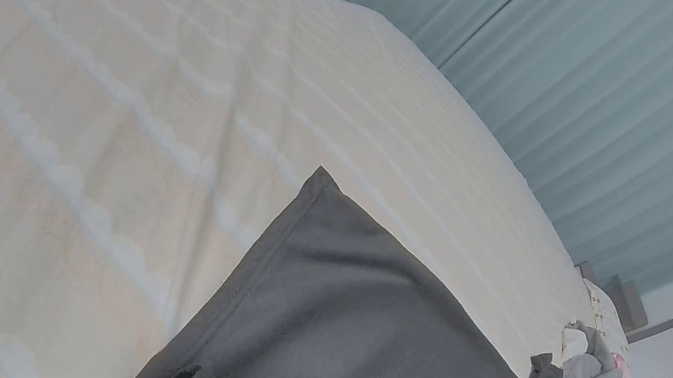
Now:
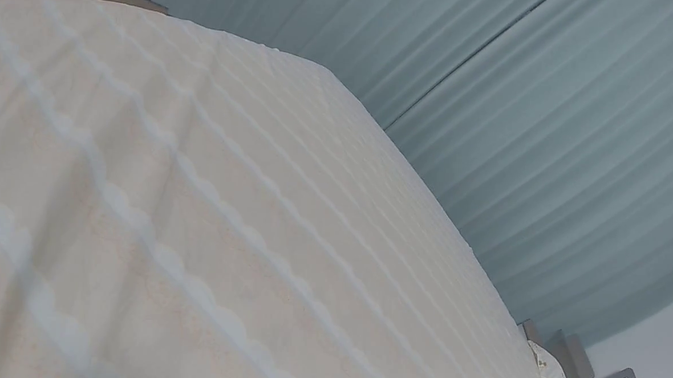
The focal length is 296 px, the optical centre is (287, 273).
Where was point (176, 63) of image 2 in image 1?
[268, 10]
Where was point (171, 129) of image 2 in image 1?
[282, 51]
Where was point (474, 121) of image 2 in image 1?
[523, 58]
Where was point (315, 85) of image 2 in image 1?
[369, 28]
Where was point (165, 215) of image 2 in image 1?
[294, 94]
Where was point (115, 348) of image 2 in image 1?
[283, 147]
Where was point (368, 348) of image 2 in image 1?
[429, 199]
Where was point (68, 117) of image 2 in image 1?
[220, 38]
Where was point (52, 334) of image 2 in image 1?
[250, 134]
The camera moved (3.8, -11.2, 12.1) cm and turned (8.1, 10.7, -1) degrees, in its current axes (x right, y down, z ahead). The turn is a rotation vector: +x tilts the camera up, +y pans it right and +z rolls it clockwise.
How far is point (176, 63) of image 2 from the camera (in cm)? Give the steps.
In image 1: (268, 10)
Lens distortion: too large to triangulate
Depth by eye ≈ 30.6 cm
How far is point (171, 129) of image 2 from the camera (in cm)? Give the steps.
In image 1: (282, 51)
Lens distortion: too large to triangulate
Depth by eye ≈ 23.9 cm
